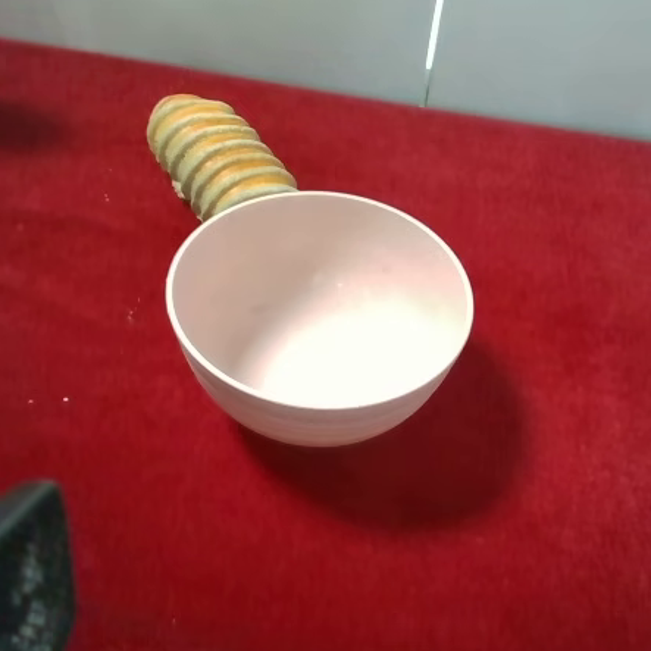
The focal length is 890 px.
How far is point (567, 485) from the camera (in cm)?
45.0
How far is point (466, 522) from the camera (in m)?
0.43
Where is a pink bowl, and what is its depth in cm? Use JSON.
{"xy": [319, 313], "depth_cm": 49.7}
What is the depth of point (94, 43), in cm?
68.2
